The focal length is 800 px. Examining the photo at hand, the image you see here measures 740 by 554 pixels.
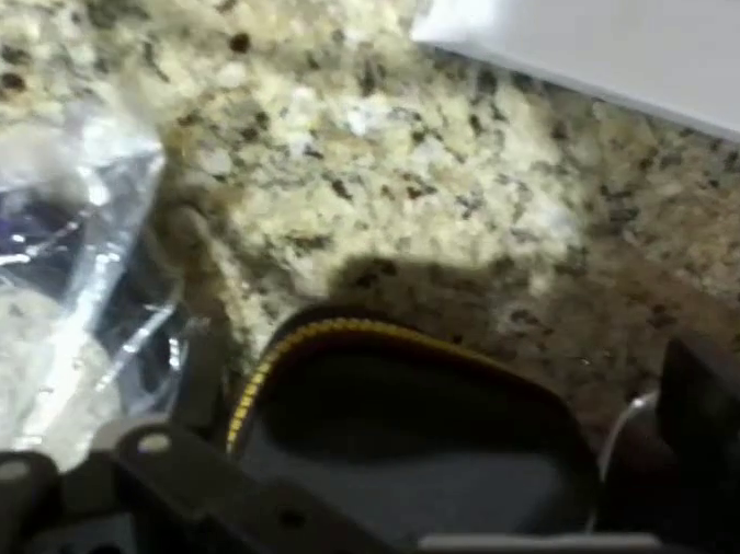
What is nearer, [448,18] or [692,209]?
[448,18]

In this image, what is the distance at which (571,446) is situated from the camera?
211 mm

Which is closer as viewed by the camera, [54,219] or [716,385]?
[716,385]

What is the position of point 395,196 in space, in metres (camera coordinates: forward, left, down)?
(0.235, -0.007, -0.023)

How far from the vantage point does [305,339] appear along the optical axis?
20.5 cm

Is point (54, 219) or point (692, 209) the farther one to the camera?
point (692, 209)

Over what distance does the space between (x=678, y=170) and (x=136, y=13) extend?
0.17m

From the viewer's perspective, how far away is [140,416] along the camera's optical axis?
21.1 cm

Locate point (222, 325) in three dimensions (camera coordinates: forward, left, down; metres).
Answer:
(0.235, 0.044, 0.014)

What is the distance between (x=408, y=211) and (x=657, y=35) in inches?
3.13

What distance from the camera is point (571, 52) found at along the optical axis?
19.3cm

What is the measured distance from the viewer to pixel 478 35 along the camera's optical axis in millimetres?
192

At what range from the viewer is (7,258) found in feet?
0.58

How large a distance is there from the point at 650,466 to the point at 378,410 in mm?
129

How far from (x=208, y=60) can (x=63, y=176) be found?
0.06 m

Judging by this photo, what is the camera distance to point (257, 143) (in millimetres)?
222

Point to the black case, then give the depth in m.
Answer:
(416,441), 0.195 m

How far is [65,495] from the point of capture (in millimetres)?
107
